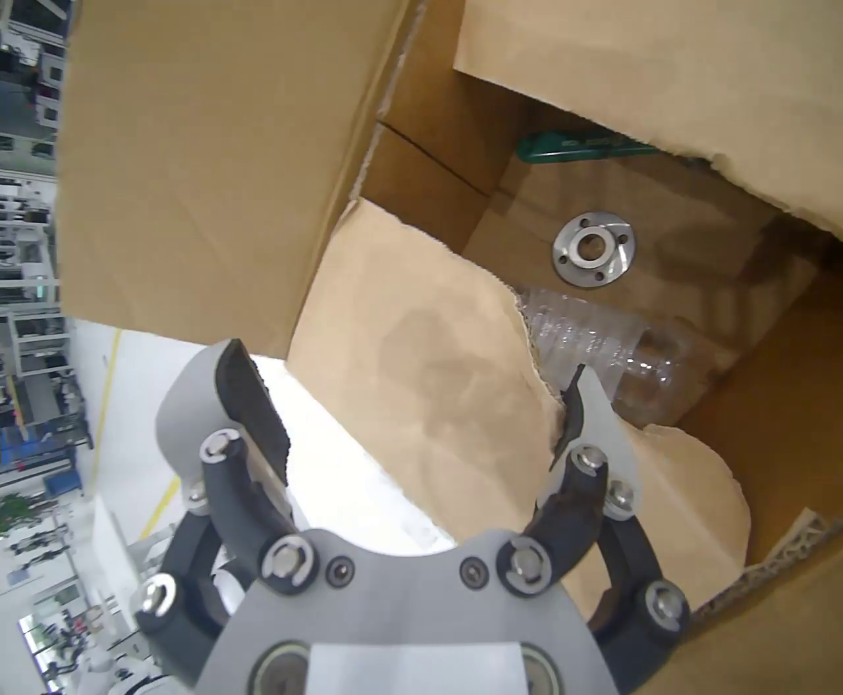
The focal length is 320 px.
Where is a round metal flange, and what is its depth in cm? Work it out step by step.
Position in the image: (593, 248)
Endpoints: (594, 212), (594, 287)
Size in the image = 287 - 212 = 75 px
Physical size ≈ 5.8 cm
Depth = focal length × physical size / size in the image = 320 × 5.8 / 75 = 24.7 cm
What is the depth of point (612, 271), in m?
0.235
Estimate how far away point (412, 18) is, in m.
0.135
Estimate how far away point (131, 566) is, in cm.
122.4
